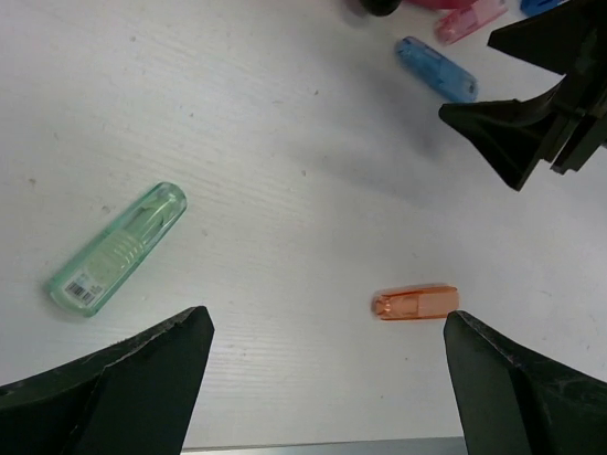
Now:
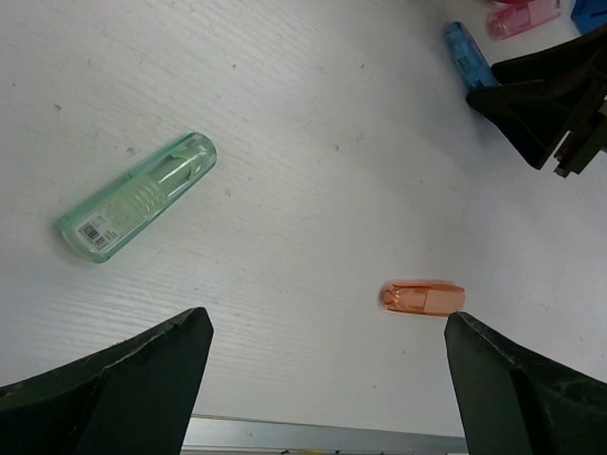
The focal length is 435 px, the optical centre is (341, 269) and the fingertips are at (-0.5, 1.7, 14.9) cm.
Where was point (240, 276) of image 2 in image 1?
[228, 309]
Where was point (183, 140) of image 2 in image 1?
[152, 191]
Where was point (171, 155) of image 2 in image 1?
[142, 206]
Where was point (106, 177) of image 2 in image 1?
[85, 236]
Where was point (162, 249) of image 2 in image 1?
[149, 294]
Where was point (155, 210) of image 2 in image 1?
[135, 260]
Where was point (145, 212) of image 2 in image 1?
[125, 264]
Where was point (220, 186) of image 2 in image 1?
[195, 227]
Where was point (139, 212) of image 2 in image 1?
[119, 264]
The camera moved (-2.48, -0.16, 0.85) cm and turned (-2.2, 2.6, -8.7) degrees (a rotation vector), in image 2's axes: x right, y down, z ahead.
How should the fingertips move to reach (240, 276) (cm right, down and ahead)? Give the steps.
In image 1: (228, 309)
Lens distortion: small
With the camera's turn undone = (228, 309) rotated by (2.2, -2.6, 8.7) degrees = (203, 273)
Parallax in x = 203 - 240 = -37 px
Pixels from centre = 203 - 341 = -138 px
Depth = (focal length * move right - pixels from centre * move ahead) / parallax = (435 * (-2.48) - (-138) * 0.85) / (-37) = (-1078.8 - (-117.3)) / (-37) = -961.5 / (-37) = 26.0 cm
Right of the camera = (x - centre x) * depth / focal length = (240 - 341) * 26.0 / 435 = -6.0 cm
Down from the camera = (y - centre y) * depth / focal length = (276 - 269) * 26.0 / 435 = 0.4 cm
From the fingertips = (right, down, depth) - fingertips = (-6.0, 0.4, 26.0) - (-0.5, 1.7, 14.9) = (-5.5, -1.3, 11.1) cm
Would the fingertips close on that exact spot? no
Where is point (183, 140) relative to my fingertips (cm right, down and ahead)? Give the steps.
In image 1: (152, 191)
Lens distortion: small
With the camera's turn undone = (152, 191) rotated by (2.2, -2.6, 8.7) degrees = (142, 142)
Parallax in x = 142 - 183 = -41 px
Pixels from centre = 142 - 341 = -199 px
Depth = (focal length * move right - pixels from centre * move ahead) / parallax = (435 * (-2.48) - (-199) * 0.85) / (-41) = (-1078.8 - (-169.15)) / (-41) = -909.65 / (-41) = 22.2 cm
Right of the camera = (x - centre x) * depth / focal length = (183 - 341) * 22.2 / 435 = -8.1 cm
Down from the camera = (y - centre y) * depth / focal length = (140 - 269) * 22.2 / 435 = -6.6 cm
From the fingertips = (right, down, depth) - fingertips = (-8.1, -6.6, 22.2) - (-0.5, 1.7, 14.9) = (-7.6, -8.3, 7.3) cm
Would the fingertips close on that exact spot? no
